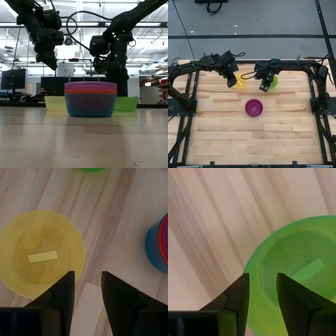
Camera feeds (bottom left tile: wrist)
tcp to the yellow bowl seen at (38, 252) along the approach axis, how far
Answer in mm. 125 mm
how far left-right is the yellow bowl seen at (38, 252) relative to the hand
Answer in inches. 2.8 in to the left
